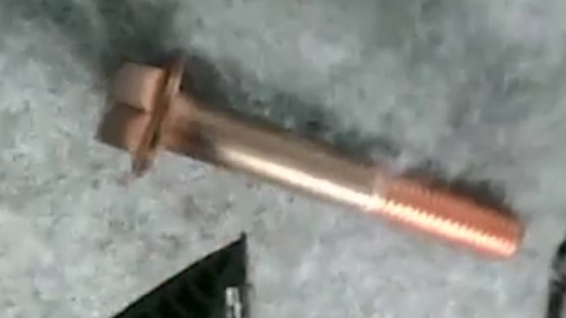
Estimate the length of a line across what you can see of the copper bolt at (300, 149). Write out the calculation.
Real size ≈ 6.4 cm
Edges: (107, 105), (465, 188)
Apparent size = sqrt((465 - 107)^2 + (188 - 105)^2) = 367 px
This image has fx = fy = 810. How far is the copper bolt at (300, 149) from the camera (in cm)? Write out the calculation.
Depth = focal length * real size / apparent size = 810 * 6.4 / 367 = 14.1 cm
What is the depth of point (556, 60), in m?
0.137
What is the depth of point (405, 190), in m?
0.140
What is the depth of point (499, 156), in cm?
14.2
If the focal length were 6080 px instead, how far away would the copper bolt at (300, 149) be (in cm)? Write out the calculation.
Depth = focal length * real size / apparent size = 6080 * 6.4 / 367 = 106.0 cm
